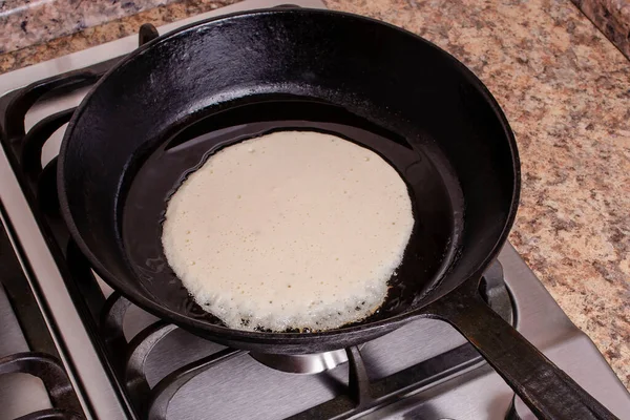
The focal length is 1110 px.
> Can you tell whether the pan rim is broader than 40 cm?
No.
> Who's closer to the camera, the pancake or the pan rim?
The pan rim.
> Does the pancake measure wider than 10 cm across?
Yes.
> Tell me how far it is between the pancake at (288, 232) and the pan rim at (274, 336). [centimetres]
About 14.7 cm.
